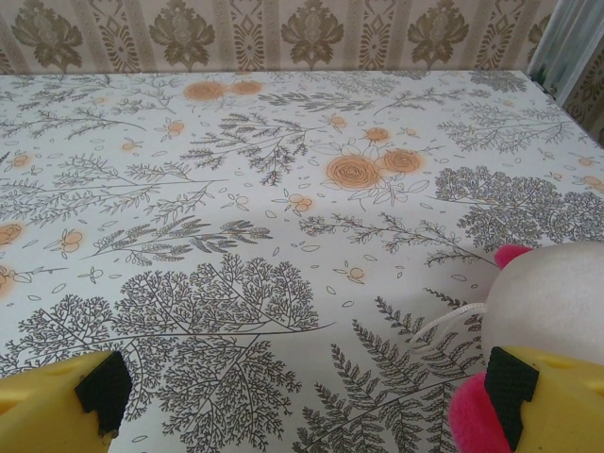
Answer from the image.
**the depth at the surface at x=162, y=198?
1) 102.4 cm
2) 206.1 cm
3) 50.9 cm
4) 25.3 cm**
4

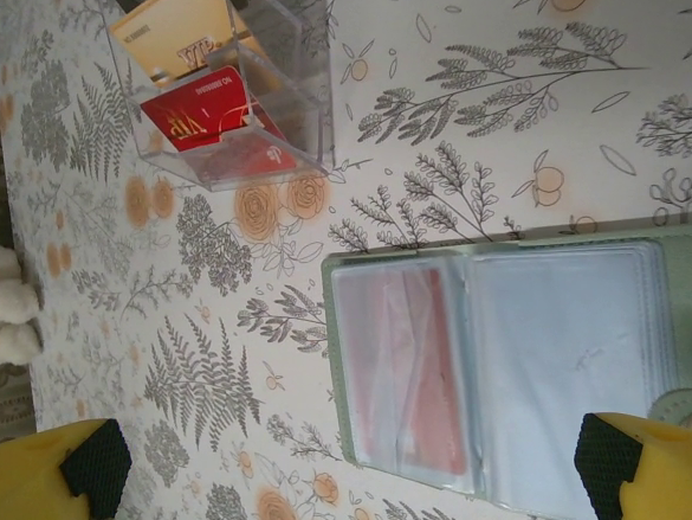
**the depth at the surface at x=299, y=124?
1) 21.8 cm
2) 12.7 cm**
1

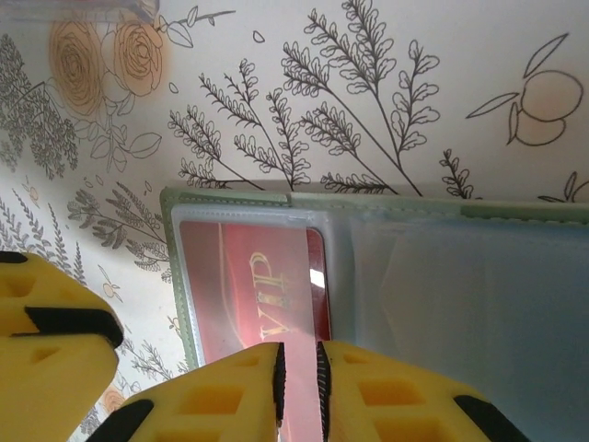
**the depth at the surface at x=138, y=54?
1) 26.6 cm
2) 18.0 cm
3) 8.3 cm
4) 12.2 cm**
4

